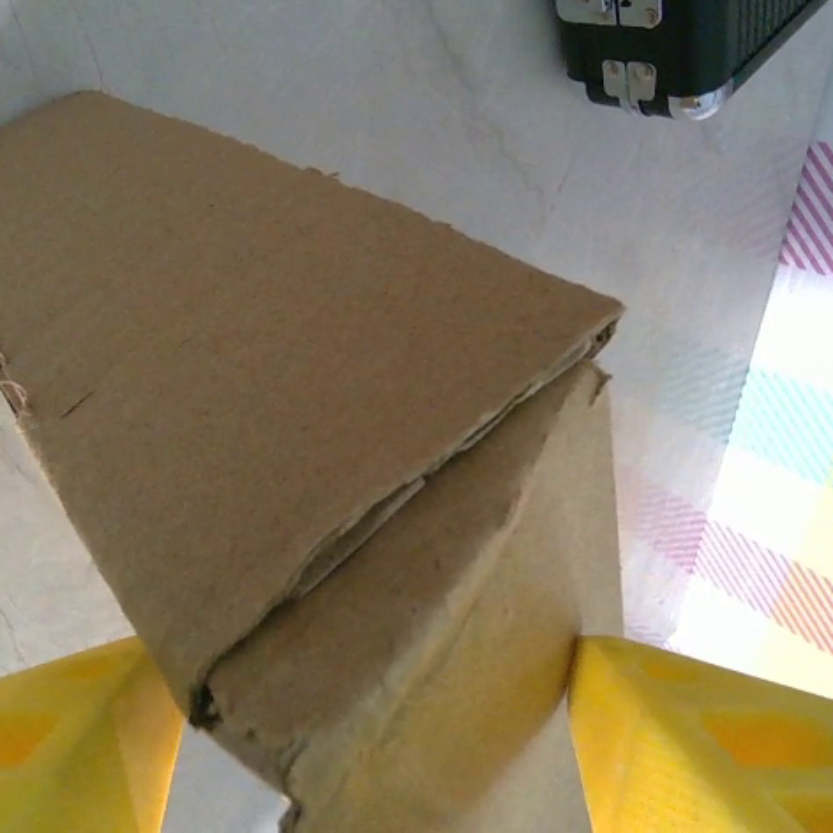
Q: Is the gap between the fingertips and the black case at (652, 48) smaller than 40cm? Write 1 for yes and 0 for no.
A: 1
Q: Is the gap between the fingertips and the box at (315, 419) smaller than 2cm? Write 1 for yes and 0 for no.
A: 0
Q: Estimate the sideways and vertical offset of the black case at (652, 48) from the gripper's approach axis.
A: 9.5cm right; 8.1cm up
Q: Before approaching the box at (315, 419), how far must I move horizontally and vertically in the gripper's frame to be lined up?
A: 0.7cm left; 3.5cm up
